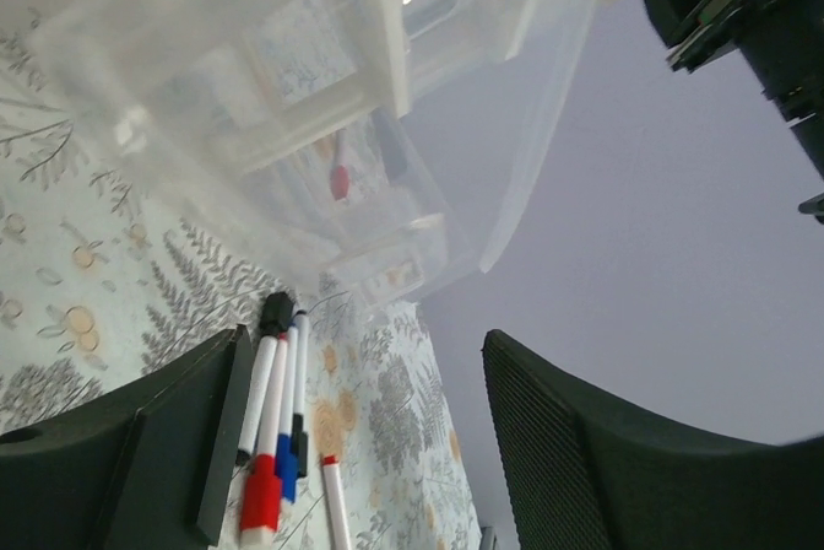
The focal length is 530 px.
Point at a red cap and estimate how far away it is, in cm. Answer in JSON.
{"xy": [261, 507], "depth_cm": 23.4}
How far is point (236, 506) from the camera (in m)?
0.234
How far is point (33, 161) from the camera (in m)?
0.181
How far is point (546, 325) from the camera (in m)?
0.729
